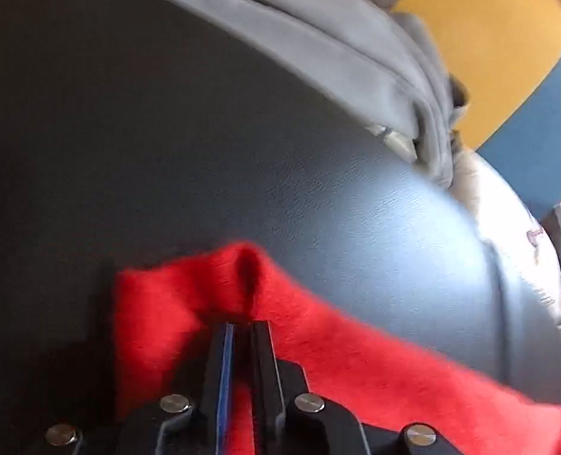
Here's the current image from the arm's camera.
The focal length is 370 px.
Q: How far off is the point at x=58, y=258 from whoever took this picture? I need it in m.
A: About 0.106 meters.
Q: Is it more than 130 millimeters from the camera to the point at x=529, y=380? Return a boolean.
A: true
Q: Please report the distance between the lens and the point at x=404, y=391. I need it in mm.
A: The point at x=404, y=391 sits about 130 millimeters away.
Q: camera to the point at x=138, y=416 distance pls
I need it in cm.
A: Roughly 6.7 centimeters from the viewpoint.
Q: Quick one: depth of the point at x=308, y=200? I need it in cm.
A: The camera is 18.9 centimeters from the point at x=308, y=200.
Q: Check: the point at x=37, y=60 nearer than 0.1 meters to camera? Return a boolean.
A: false
